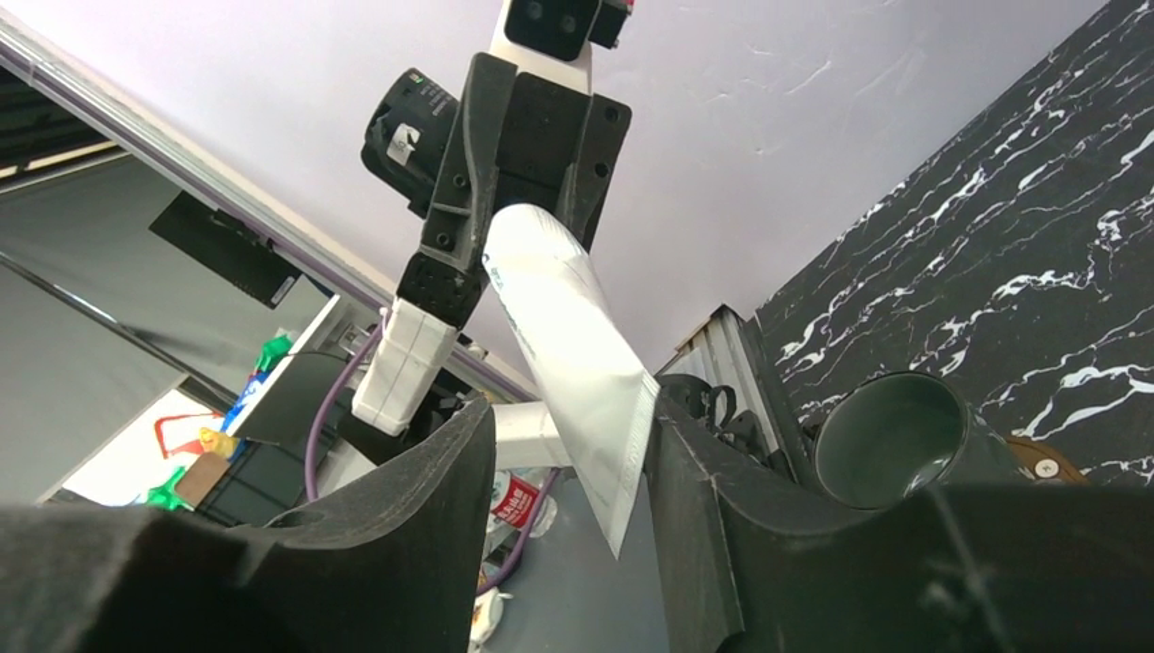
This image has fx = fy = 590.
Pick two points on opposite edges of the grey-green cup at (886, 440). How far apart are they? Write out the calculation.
Actual size ≈ 9.2 cm
Opposite edges: (813, 453), (985, 423)
Size in the image = √((985 − 813)² + (453 − 423)²) = 175 px
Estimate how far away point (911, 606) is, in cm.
3.7
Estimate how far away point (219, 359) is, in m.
3.01
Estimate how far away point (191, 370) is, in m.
2.88
